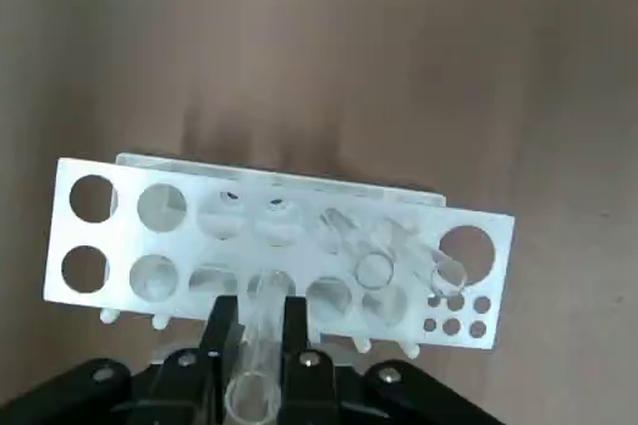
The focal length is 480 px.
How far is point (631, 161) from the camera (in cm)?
33.6
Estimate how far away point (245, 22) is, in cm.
31.7
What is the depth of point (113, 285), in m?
0.225
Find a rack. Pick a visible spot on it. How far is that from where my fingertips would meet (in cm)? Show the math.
Where the fingertips would meet: pixel (263, 323), depth ≈ 15.6 cm
Rack: pixel (155, 207), depth ≈ 22.8 cm
Ahead = object depth - fingertip depth = 22.8 - 15.6 = 7.2 cm
Right of the fingertips ≈ -5.5 cm
Down from the fingertips ≈ -3.2 cm
Straight-line distance = √(ahead² + right² + down²) = √(7.2² + (-5.5)² + (-3.2)²) = 9.6 cm
